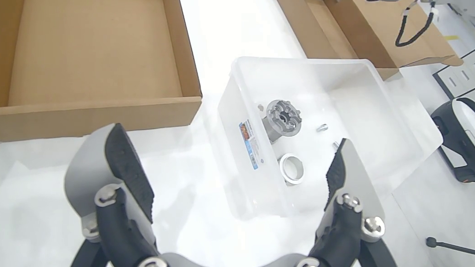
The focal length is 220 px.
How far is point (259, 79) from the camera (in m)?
0.32
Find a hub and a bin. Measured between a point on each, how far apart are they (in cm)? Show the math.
Hub: pixel (284, 117), depth: about 31.0 cm
Bin: pixel (344, 86), depth: about 41.6 cm
Offset in the image plane: about 16.4 cm
Depth offset = 41.6 - 31.0 = 10.6 cm
Distance = sqrt(offset in the image plane^2 + depth offset^2) = sqrt(16.4^2 + 10.6^2) = 19.5 cm
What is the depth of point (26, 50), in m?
0.27
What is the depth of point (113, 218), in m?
0.07
